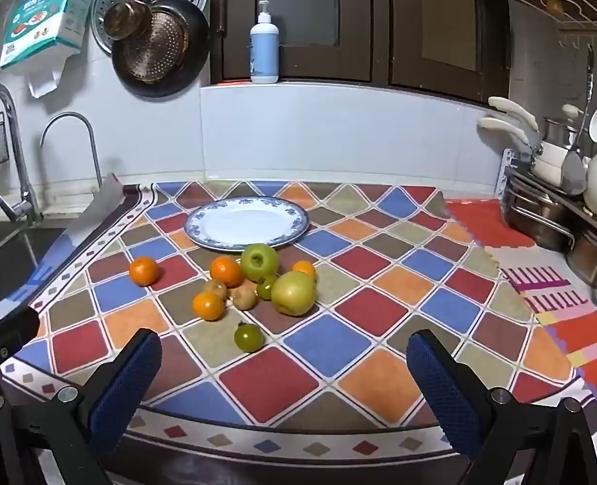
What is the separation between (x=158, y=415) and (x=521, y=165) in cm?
83.1

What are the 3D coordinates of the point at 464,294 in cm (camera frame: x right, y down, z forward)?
(23.4, 7.3, 37.4)

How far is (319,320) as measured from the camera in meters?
0.332

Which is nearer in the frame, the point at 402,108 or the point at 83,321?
the point at 83,321

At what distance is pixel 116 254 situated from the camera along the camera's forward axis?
1.423 feet

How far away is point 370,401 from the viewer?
23.8 cm

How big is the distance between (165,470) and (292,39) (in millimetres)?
758

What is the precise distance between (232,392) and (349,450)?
115 millimetres

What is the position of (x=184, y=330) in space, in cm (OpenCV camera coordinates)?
(-12.4, 9.8, 30.4)

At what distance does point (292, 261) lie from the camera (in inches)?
17.21

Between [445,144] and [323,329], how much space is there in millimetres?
536

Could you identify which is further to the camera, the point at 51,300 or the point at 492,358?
the point at 51,300

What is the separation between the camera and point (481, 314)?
33.7 centimetres

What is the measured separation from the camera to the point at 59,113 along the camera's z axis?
1.749 ft

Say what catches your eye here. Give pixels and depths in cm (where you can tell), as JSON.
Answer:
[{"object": "yellow-green apple", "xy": [293, 292], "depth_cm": 31.8}, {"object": "soap bottle", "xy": [263, 48], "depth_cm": 51.5}, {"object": "small green fruit", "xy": [249, 338], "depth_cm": 28.0}, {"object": "green apple", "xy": [259, 261], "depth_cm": 37.2}, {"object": "dish rack", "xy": [572, 208]}]

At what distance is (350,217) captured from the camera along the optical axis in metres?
0.580

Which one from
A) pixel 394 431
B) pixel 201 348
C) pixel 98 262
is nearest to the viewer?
pixel 394 431

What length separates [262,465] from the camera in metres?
0.179
